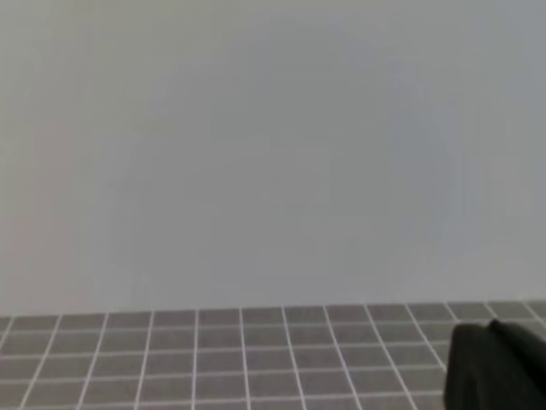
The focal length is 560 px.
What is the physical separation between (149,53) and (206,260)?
0.752 feet

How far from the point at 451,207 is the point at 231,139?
0.859ft

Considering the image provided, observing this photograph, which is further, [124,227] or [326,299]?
[326,299]

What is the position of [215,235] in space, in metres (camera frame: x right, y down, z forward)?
(-0.063, 0.034, 0.613)

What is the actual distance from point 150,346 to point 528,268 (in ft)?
1.497

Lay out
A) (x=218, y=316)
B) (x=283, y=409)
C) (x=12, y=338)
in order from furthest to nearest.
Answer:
(x=218, y=316) > (x=12, y=338) > (x=283, y=409)

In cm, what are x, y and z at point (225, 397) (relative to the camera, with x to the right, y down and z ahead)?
(-4.3, 17.5, 50.6)

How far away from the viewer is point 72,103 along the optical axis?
21.17 inches

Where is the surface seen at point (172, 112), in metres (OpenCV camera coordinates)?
(-0.099, -0.091, 0.554)

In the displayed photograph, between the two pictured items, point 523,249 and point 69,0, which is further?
point 523,249

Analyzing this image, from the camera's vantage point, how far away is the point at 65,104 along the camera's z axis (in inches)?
21.15

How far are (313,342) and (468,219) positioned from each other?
0.229m

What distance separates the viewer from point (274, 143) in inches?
22.85

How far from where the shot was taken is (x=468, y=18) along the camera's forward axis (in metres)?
0.559

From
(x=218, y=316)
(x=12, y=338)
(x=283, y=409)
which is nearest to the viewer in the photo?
(x=283, y=409)

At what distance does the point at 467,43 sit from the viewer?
56.9 cm

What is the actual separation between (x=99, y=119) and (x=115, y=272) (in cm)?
17.2

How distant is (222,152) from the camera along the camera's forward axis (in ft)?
1.892

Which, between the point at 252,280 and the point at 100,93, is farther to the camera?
the point at 252,280

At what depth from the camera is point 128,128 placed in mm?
554

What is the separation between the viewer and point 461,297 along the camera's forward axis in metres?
0.694

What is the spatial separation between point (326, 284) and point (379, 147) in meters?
0.174

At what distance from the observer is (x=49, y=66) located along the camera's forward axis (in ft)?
1.715
